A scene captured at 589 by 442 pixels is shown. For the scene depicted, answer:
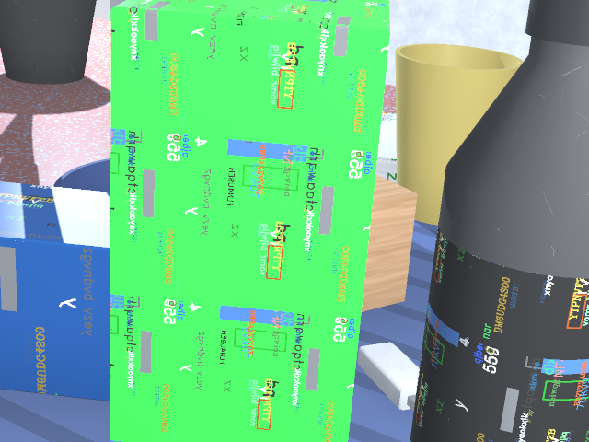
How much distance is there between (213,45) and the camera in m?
0.261

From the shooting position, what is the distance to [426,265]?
1.878 feet

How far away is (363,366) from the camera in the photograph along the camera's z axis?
447 millimetres

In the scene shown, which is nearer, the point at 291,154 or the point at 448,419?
the point at 291,154

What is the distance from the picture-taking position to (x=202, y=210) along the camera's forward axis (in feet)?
0.910

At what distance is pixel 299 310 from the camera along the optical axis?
0.937ft

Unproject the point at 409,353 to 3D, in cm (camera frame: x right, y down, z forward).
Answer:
(5.6, 6.4, 46.9)

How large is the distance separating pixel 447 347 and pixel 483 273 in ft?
0.102

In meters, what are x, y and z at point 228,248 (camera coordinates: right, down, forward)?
(-0.019, 0.008, 0.281)

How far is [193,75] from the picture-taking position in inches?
10.39

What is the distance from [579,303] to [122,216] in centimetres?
13.5

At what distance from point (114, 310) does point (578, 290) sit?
0.450 feet

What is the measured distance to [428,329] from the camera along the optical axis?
318 millimetres

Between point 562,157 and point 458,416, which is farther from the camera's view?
point 458,416

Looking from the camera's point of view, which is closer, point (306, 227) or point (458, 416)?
point (306, 227)

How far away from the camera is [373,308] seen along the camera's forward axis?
1.678ft

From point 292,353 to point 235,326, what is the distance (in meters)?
0.019
